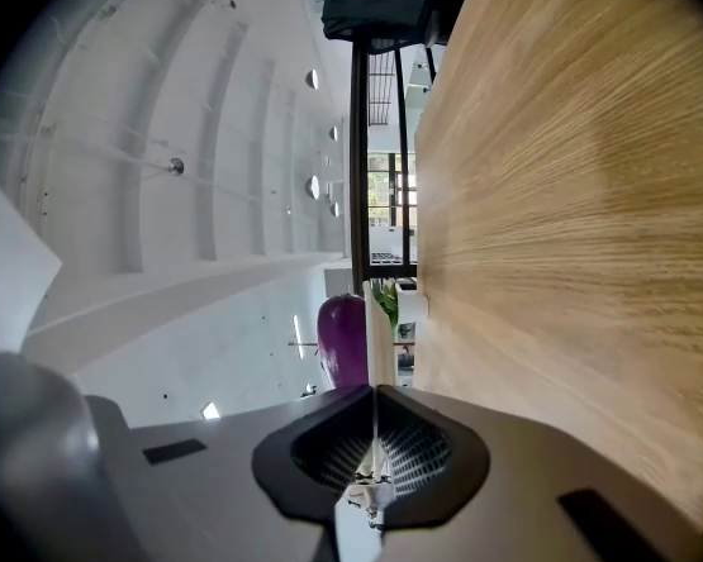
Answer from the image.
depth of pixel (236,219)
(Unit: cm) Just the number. 342.5
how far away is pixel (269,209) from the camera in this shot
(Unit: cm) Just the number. 456.7
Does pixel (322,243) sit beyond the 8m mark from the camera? No
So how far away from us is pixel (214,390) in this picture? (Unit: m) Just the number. 2.511
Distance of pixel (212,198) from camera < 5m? Yes
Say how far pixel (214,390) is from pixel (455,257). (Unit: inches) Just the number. 146.3
